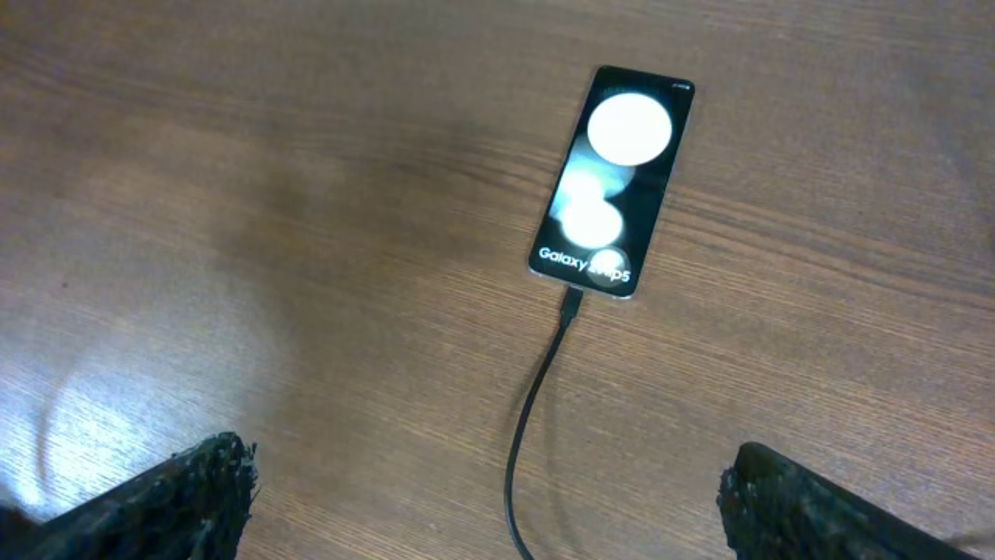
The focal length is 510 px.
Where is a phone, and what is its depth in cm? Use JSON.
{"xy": [607, 201], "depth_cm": 33.9}
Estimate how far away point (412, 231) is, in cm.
35.9
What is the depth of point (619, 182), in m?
0.34
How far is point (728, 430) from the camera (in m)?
0.29
